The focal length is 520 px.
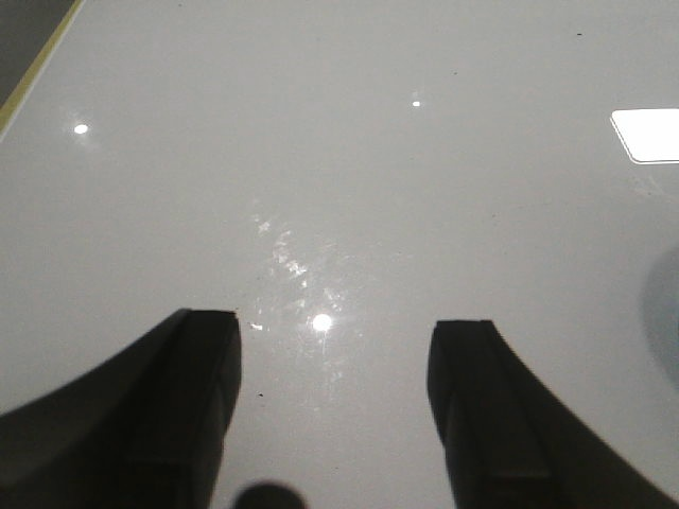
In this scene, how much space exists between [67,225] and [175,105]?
0.17 meters

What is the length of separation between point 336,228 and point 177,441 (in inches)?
14.00

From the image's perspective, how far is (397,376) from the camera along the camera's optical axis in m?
0.35

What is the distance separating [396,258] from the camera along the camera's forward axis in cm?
40.9

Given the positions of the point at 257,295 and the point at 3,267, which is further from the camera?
the point at 3,267

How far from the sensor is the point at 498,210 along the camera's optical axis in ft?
1.43

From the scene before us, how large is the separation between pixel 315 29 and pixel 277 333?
16.34 inches

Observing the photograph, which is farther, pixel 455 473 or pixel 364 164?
pixel 364 164

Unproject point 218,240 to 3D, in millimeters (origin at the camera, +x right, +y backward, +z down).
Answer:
(-101, -430, 7)

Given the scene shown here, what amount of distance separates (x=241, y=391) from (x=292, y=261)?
0.11 metres

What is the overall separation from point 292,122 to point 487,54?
0.24 meters

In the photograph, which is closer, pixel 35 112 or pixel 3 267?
pixel 3 267

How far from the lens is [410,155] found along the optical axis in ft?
1.59

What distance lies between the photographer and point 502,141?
49.1cm

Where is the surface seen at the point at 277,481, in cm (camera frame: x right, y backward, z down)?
(-3.7, -31.0, 14.8)

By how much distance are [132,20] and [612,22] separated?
58.7cm

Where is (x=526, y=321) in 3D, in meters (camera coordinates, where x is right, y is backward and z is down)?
(0.131, -0.369, 0.064)

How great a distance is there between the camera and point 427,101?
535mm

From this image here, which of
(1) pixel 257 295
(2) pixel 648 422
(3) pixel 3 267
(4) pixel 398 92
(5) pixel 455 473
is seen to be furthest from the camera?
(4) pixel 398 92

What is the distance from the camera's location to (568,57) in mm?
571

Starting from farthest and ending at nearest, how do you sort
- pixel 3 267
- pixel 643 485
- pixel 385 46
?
pixel 385 46, pixel 3 267, pixel 643 485

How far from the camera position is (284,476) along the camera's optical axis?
0.31m

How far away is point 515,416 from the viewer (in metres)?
0.08
